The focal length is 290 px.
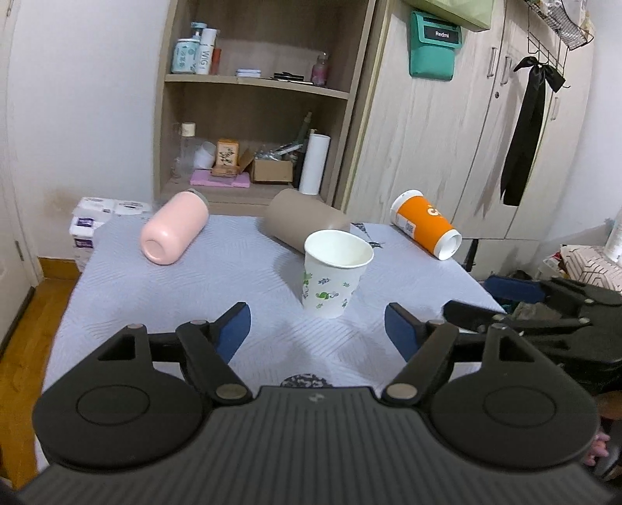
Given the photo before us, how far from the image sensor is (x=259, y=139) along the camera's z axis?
0.914 meters

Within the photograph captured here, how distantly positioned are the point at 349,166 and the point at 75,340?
26.36 inches

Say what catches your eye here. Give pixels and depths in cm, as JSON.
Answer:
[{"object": "lilac tablecloth", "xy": [218, 279], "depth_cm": 32.7}, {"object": "beige tumbler", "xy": [304, 223], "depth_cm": 37.7}, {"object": "orange cup", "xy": [426, 227], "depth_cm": 48.3}, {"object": "pink bottle", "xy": [175, 232], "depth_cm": 31.2}, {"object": "wardrobe", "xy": [465, 135], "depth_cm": 70.9}]

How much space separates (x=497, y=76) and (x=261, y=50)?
724mm

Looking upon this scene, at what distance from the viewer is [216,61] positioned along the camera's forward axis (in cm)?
60.6

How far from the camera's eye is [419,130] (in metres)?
0.675

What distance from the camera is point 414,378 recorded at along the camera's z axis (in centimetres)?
6.4

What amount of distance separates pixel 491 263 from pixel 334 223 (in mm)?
1006

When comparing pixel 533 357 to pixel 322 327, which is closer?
pixel 533 357

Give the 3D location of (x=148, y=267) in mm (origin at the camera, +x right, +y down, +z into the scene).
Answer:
(-202, 35, 311)

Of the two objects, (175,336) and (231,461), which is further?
(175,336)

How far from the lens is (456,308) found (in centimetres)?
17.8

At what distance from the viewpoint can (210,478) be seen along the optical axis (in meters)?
0.034

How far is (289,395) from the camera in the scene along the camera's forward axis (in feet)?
0.192

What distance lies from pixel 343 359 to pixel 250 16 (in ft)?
3.101

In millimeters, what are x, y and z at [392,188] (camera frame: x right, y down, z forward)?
(209, -136, 747)

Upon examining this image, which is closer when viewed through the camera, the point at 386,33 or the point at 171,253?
the point at 171,253

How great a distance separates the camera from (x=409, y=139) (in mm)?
683
